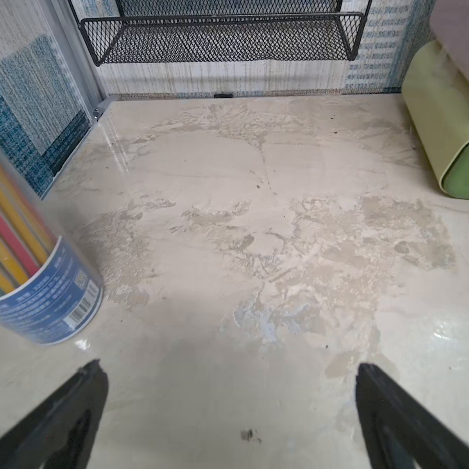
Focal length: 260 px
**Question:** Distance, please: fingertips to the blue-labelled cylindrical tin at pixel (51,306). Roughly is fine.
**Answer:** It's 14 centimeters.

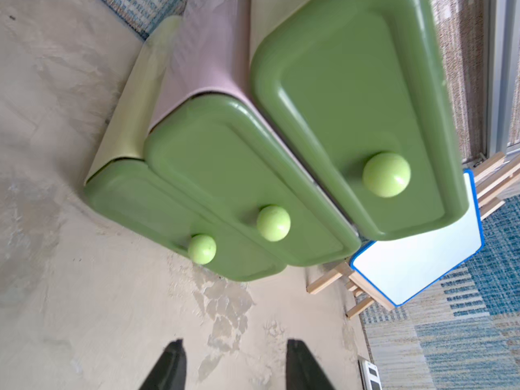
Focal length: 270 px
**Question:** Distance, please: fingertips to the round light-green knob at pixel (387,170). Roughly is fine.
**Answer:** It's 12 centimeters.

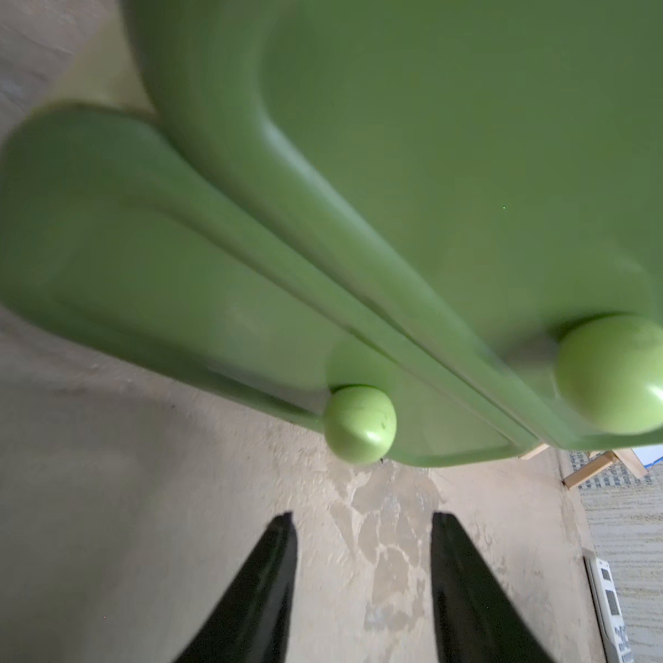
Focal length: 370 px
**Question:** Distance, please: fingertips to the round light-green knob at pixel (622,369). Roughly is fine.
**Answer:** It's 7 centimeters.

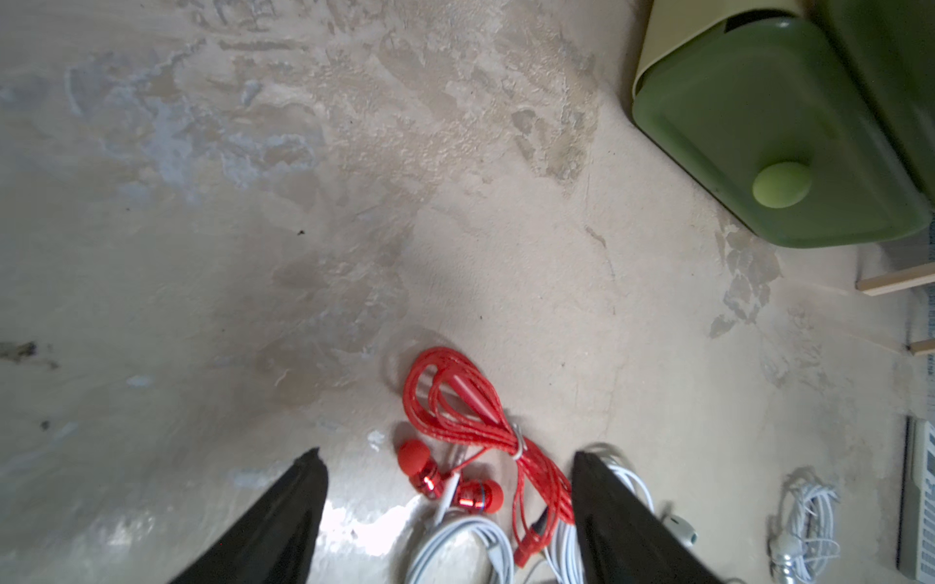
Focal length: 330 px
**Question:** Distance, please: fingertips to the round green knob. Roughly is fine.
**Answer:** It's 23 centimeters.

